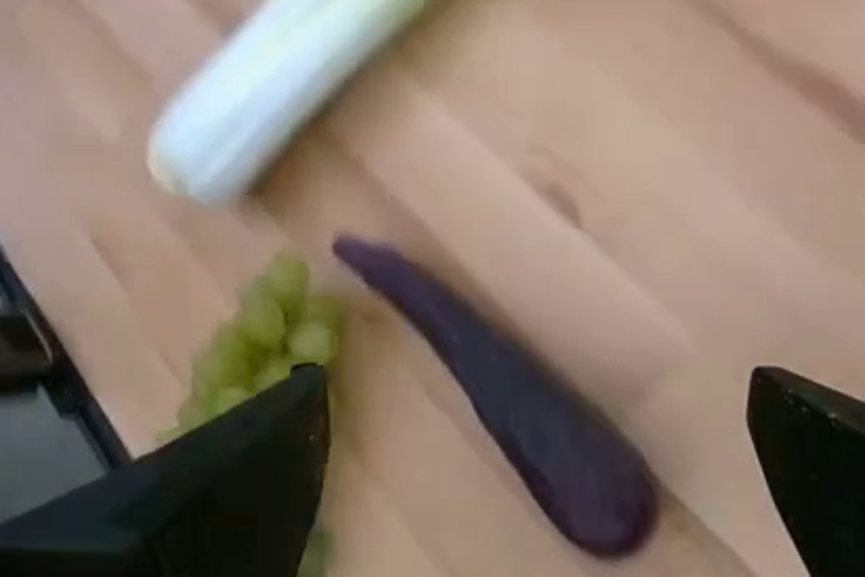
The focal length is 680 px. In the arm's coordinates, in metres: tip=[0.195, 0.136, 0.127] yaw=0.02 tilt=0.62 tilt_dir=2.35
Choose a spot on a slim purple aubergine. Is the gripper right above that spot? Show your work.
Slim purple aubergine: at (502, 397)
Where the gripper would land: (698, 358)
Gap right in the image ≈ -0.061 m
Gap up in the image ≈ -0.014 m
Image right, in the arm's axes = (cos(yaw), sin(yaw)) = (cos(0.02), sin(0.02)) = (1.000, 0.020)
Image up, in the arm's axes = (-sin(yaw), cos(yaw)) = (-0.020, 1.000)
Move = gap right · image right + gap up · image up = -0.061 · (1.000, 0.020) + (-0.014) · (-0.020, 1.000) = (-0.061, -0.015) m
Target = tip + move = (0.195, 0.136) + (-0.061, -0.015) = (0.134, 0.121) m
Length of the move = √((-0.061)² + (-0.015)²) = 0.063 m
Lined up (within 0.02 m)? 0.063 ≥ 0.02, so no
